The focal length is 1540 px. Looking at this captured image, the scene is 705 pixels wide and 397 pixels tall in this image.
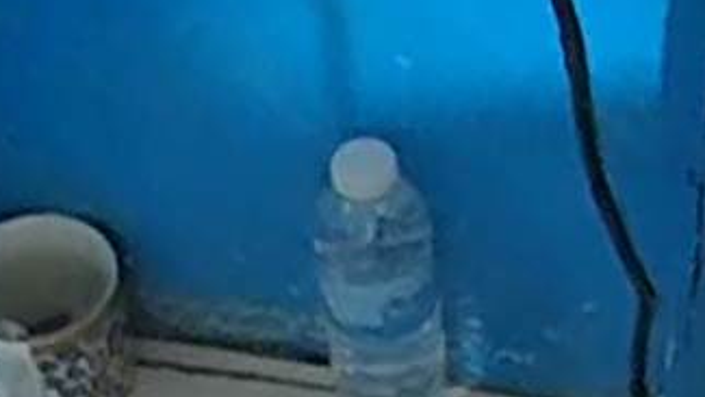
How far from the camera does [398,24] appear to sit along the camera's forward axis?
70.5 cm

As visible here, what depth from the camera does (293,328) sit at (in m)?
0.895

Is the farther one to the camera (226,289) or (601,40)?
(226,289)

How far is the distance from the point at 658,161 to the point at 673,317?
0.103m

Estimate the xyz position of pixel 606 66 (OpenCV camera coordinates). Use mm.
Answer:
(114, -60, 690)

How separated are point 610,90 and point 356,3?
0.122 m

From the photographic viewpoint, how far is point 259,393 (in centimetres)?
87.2

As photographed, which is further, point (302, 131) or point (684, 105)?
point (302, 131)

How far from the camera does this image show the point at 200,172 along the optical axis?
819mm

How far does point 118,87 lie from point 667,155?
27.5 cm

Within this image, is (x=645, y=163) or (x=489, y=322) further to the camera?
(x=489, y=322)

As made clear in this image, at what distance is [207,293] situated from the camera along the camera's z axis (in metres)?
0.886

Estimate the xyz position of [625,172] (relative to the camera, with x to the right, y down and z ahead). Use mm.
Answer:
(131, -13, 733)

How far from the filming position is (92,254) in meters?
0.873

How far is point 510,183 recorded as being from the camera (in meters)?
0.757

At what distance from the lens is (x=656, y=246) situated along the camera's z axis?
0.755 meters

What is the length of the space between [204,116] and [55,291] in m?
0.181

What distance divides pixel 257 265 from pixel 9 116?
15.3 cm

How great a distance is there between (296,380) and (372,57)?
9.60 inches

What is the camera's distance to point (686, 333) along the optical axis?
30.75 inches

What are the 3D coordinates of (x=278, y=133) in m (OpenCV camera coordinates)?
(-0.037, -0.033, 0.786)

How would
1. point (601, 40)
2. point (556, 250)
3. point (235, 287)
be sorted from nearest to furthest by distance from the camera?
point (601, 40) → point (556, 250) → point (235, 287)

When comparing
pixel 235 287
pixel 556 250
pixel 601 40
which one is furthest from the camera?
pixel 235 287
